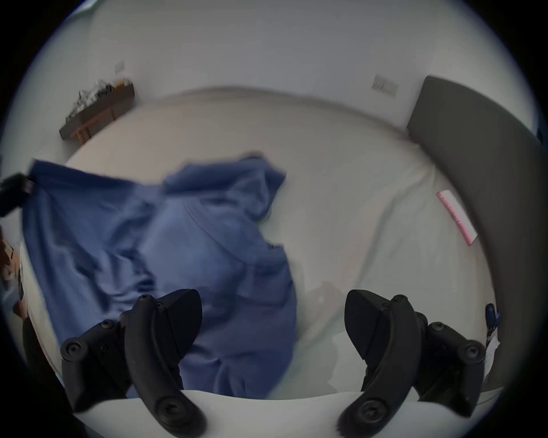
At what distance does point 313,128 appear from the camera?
0.460 meters

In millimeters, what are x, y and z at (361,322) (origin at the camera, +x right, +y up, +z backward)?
(62, -74, -90)

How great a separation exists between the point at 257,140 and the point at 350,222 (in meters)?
0.288

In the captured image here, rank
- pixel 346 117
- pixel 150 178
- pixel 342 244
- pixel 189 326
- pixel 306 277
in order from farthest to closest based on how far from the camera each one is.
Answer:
pixel 346 117, pixel 150 178, pixel 342 244, pixel 306 277, pixel 189 326

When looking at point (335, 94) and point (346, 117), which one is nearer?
point (346, 117)

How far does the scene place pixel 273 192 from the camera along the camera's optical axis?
257 millimetres

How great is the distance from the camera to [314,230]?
223 millimetres

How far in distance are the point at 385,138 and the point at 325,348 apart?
0.765 metres

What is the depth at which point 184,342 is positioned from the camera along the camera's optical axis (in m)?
0.080

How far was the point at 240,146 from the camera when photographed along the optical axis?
34.7 centimetres

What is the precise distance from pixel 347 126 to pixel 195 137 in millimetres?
547

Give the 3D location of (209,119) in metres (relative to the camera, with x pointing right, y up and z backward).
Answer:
(-0.222, 0.344, -0.460)

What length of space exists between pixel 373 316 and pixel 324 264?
11.5cm

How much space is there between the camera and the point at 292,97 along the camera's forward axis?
731 millimetres

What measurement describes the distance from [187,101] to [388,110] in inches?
49.29

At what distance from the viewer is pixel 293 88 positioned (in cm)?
80.5

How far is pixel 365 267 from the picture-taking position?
0.193 m

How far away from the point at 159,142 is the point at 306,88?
0.912m

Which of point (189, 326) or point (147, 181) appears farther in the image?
point (147, 181)

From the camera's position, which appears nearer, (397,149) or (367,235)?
(367,235)

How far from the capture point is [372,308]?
3.25 inches

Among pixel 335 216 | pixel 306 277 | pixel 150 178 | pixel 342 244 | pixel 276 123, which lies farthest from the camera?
pixel 276 123

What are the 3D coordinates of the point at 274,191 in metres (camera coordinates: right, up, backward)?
(0.000, 0.045, -0.259)
